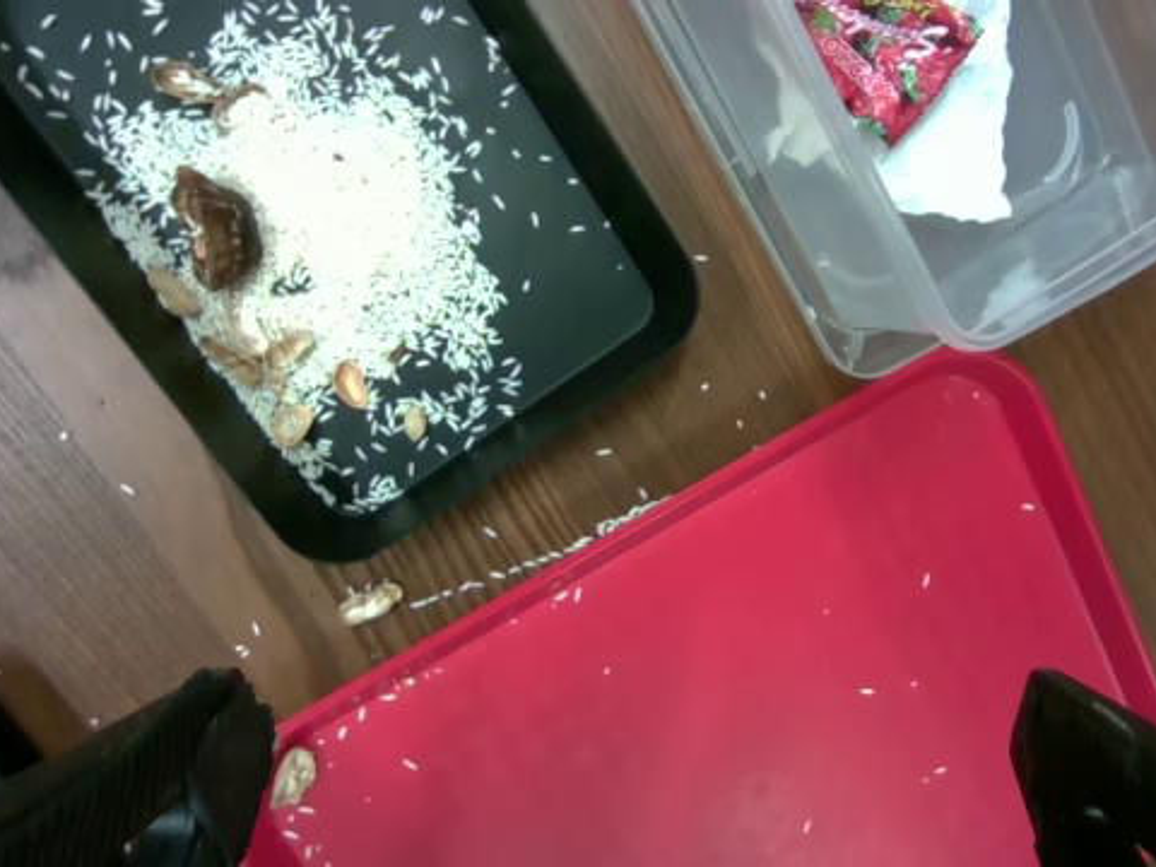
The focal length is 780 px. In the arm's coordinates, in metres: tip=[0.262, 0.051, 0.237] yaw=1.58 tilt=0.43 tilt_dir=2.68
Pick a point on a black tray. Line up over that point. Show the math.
Black tray: at (596, 340)
Where the gripper would land: (524, 468)
Error right in the picture ≈ 0.032 m
Error up in the picture ≈ 0.056 m
Picture right, in the arm's axes = (cos(yaw), sin(yaw)) = (cos(1.58), sin(1.58)) = (-0.009, 1.000)
Picture up, in the arm's axes = (-sin(yaw), cos(yaw)) = (-1.000, -0.009)
Move = error right × picture right + error up × picture up = 0.032 × (-0.009, 1.000) + 0.056 × (-1.000, -0.009) = (-0.056, 0.031) m
New position = tip + move = (0.262, 0.051) + (-0.056, 0.031) = (0.206, 0.082) m
Distance to move = √((-0.056)² + 0.031²) = 0.064 m
Already lined up (within 0.02 m)? 0.064 ≥ 0.02, so no
